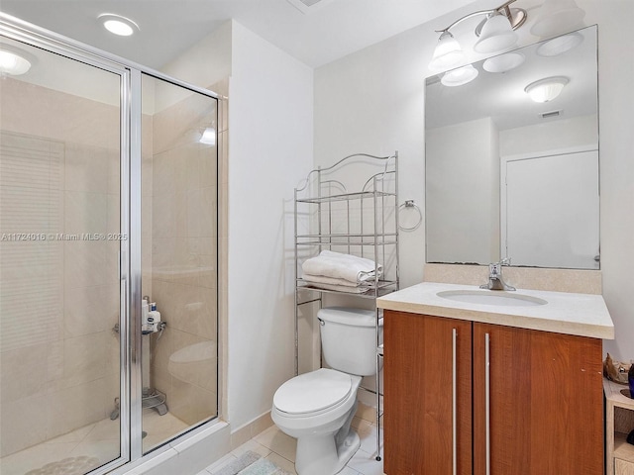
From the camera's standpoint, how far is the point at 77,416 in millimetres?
1569

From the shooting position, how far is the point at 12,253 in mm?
1352

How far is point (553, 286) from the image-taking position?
1.52 m

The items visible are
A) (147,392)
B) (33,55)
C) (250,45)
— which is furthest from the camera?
(250,45)

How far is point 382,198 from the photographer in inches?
80.2

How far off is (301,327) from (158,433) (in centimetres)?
99

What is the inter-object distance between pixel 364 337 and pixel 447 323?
63 centimetres

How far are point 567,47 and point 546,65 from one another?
0.09 metres

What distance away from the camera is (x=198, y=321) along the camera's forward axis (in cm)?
189

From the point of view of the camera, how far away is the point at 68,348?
156 cm

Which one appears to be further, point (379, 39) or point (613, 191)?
point (379, 39)

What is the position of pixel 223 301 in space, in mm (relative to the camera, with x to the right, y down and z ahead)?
(-509, 347, 1846)

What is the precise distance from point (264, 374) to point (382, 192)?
1278 mm

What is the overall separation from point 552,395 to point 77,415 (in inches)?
76.3

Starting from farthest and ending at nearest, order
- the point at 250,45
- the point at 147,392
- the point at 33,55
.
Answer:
the point at 250,45 → the point at 147,392 → the point at 33,55

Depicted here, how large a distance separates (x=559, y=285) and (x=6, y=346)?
7.78 feet

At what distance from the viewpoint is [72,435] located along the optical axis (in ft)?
5.04

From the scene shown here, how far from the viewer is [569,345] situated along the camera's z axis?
104cm

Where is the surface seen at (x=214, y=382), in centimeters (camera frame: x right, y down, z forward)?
(-56, 79, 186)

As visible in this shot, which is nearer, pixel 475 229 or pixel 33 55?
pixel 33 55

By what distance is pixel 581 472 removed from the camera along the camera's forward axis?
3.38 feet

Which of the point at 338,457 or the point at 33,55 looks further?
the point at 338,457

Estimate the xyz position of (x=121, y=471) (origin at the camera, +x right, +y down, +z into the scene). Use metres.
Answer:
(-0.84, 1.00, 1.45)
